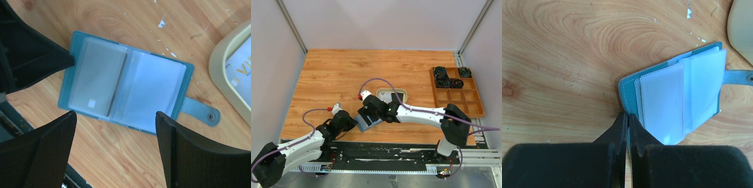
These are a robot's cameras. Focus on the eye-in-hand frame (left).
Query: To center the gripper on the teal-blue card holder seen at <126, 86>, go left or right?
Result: Right.
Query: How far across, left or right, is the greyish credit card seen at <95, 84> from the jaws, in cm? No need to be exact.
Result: 3 cm to the left.
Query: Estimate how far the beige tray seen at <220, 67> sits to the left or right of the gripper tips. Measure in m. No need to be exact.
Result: 0.11 m to the right.
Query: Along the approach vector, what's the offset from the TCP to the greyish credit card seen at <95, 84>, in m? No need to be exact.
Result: About 0.07 m.
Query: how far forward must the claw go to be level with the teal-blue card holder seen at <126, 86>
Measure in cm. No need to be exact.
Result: About 7 cm.
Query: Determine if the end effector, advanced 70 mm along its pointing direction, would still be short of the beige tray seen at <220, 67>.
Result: No.
